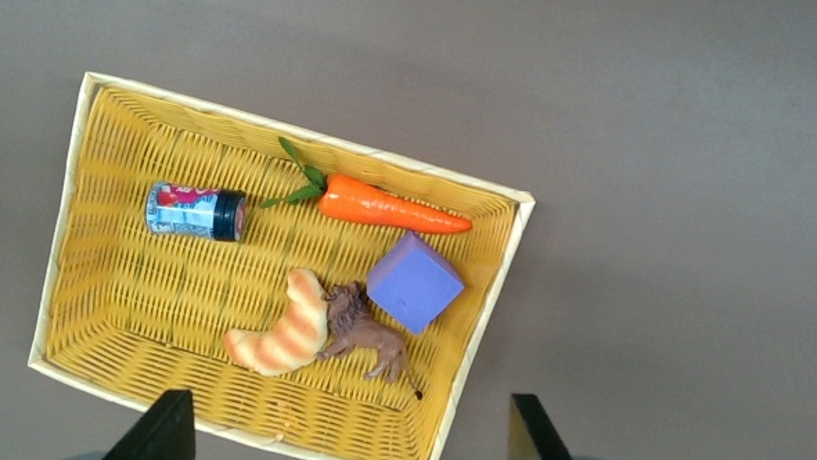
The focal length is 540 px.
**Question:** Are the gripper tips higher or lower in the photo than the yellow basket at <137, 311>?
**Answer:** lower

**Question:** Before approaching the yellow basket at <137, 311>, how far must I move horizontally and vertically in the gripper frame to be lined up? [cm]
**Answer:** 23.9 cm to the left and 8.3 cm down

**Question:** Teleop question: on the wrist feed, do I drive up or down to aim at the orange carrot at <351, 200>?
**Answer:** up

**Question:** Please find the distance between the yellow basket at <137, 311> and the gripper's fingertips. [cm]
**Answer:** around 44.1 cm

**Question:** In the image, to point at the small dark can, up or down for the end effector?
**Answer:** up

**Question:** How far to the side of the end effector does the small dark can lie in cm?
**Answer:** 16.7 cm to the left

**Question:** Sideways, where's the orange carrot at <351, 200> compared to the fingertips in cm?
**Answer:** 2.3 cm to the left

